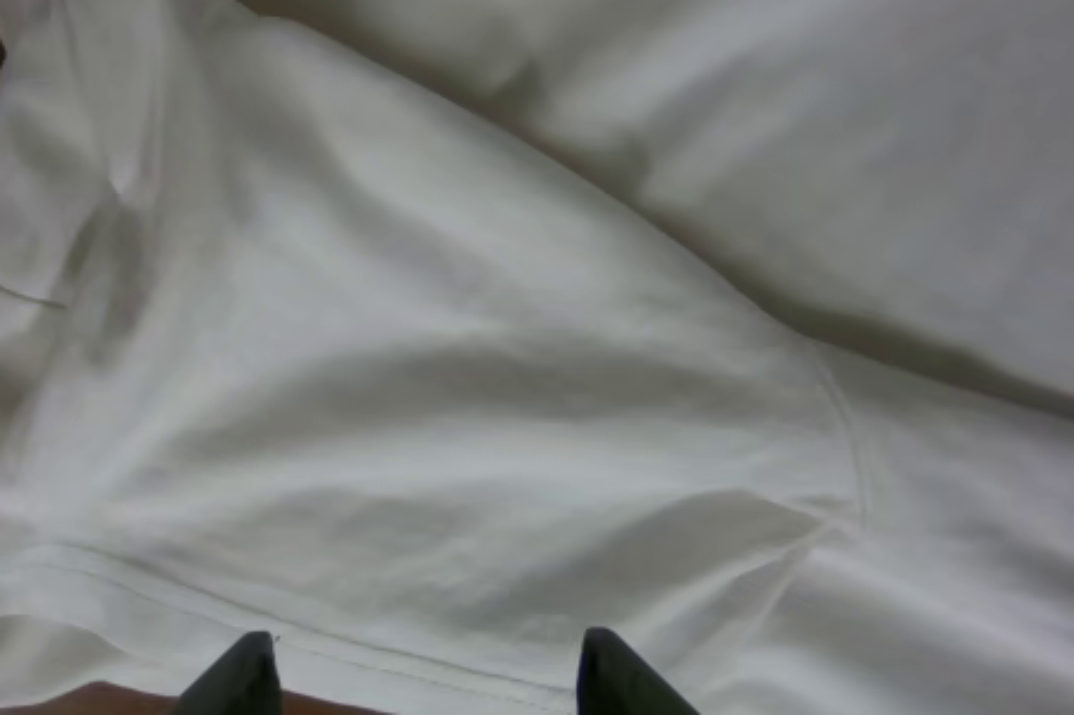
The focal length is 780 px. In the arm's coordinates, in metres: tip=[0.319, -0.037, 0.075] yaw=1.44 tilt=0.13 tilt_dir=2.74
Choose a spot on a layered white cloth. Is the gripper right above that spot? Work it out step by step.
Layered white cloth: pixel (371, 407)
Going straight down, the gripper lands at: (420, 422)
Gap right in the picture ~ -0.012 m
Gap up in the picture ~ 0.004 m
Picture right, in the arm's axes = (cos(yaw), sin(yaw)) = (cos(1.44), sin(1.44)) = (0.130, 0.991)
Picture up, in the arm's axes = (-sin(yaw), cos(yaw)) = (-0.991, 0.130)
Move = gap right * picture right + gap up * picture up = -0.012 * (0.130, 0.991) + 0.004 * (-0.991, 0.130) = (-0.006, -0.011) m
Target = tip + move = (0.319, -0.037) + (-0.006, -0.011) = (0.313, -0.048) m
Length of the move = sqrt((-0.006)**2 + (-0.011)**2) = 0.013 m
Lined up (within 0.02 m)? 0.013 < 0.02, so yes
